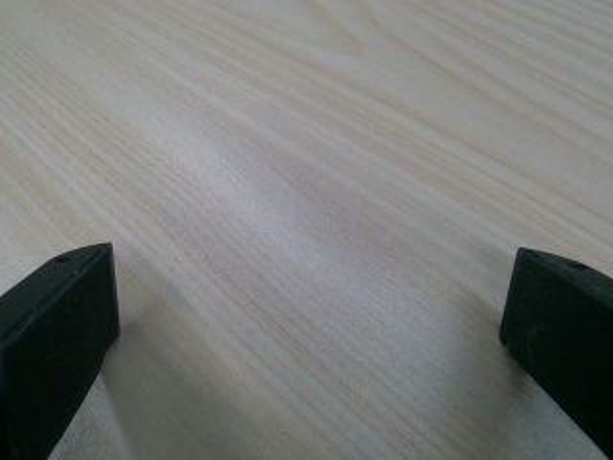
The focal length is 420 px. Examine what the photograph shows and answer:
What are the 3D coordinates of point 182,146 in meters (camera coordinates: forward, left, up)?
(0.121, 0.037, 0.025)

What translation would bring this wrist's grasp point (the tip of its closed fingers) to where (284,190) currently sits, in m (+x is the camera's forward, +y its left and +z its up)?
(0.004, 0.004, 0.017)

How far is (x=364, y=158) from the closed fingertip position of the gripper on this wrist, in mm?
35

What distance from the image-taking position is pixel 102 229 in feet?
0.349

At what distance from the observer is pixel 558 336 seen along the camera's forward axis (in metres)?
0.074

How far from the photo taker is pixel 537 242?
115mm

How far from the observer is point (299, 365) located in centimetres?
9.5

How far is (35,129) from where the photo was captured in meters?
0.120

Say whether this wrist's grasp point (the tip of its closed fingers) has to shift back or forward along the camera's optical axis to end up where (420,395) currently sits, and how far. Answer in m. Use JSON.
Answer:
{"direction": "back", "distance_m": 0.018}

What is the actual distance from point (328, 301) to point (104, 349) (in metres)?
0.052

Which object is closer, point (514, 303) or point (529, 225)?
point (514, 303)

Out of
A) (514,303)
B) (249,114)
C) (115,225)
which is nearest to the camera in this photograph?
(514,303)

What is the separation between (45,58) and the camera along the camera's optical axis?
0.133 metres

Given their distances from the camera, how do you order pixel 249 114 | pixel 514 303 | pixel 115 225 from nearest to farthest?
pixel 514 303
pixel 115 225
pixel 249 114

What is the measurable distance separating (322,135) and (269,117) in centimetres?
1.8

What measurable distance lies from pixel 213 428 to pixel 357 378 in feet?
0.109

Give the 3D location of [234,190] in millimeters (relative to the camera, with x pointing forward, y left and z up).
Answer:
(115, 20, 11)

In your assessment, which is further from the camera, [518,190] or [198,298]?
[518,190]

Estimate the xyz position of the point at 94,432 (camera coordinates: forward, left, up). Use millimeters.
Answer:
(85, 45, -43)

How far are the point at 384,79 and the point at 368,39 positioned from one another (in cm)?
2.0

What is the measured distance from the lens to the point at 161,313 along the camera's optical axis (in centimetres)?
9.8

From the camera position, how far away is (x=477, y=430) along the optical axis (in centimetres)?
9.2

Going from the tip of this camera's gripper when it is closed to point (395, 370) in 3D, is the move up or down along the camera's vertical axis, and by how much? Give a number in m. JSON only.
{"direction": "down", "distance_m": 0.025}

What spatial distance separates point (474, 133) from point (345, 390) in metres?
0.086

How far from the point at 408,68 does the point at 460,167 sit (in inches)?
1.64

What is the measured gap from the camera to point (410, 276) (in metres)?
0.108

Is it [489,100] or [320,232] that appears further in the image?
[489,100]
